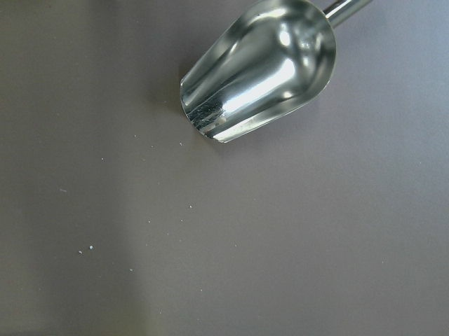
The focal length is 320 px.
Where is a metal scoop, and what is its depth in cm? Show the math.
Location: (270, 63)
Edges: (238, 19), (315, 95)
Size in pixels = √((315 - 238)² + (95 - 19)²) = 108 px
Real size ≈ 9.9 cm
Depth = focal length · real size / size in pixels = 320 · 9.9 / 108 = 29.3 cm
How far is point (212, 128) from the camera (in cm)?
30.8
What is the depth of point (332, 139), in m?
0.34
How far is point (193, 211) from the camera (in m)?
0.32
